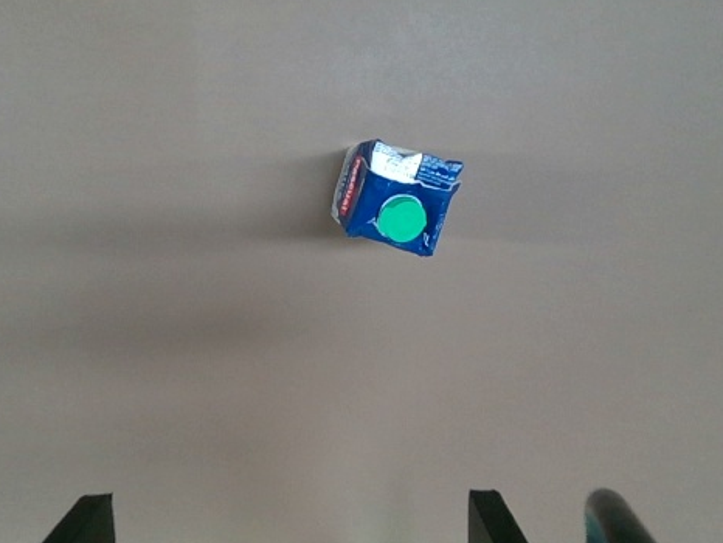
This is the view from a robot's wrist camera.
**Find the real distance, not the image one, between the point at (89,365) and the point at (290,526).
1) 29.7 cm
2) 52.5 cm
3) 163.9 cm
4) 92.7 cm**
1

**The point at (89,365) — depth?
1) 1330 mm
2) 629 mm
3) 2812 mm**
2

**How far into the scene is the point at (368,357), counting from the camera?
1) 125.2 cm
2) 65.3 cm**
2

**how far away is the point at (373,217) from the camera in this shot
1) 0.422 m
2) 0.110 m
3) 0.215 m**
1

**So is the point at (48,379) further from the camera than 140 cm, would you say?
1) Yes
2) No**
2

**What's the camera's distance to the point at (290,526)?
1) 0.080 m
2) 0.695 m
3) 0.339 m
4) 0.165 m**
2

